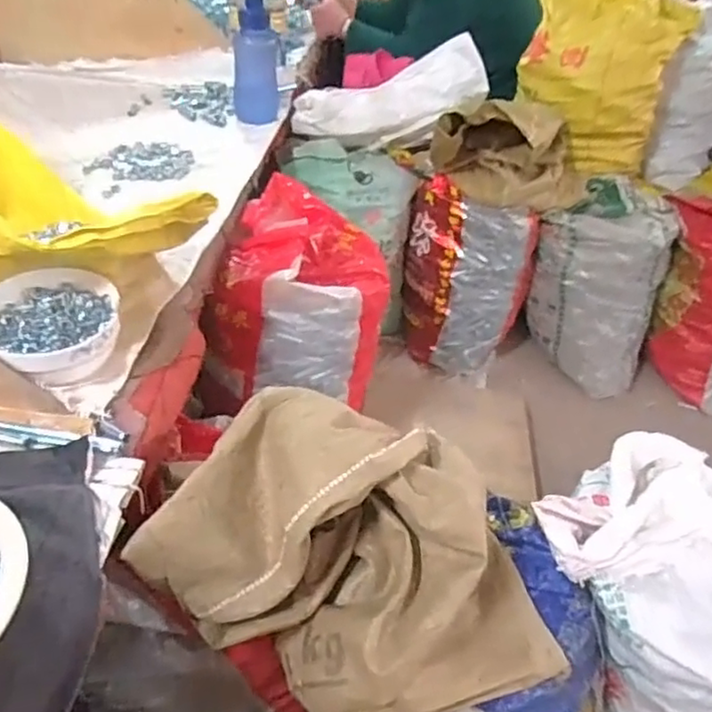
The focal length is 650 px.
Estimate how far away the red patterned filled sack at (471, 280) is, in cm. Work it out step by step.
Edges: (486, 205), (430, 366)
True size ≈ 37.6 cm
Apparent size = sqrt((486 - 430)^2 + (366 - 205)^2) = 170 px
Distance = focal length * true size / apparent size = 650 * 37.6 / 170 = 143.8 cm
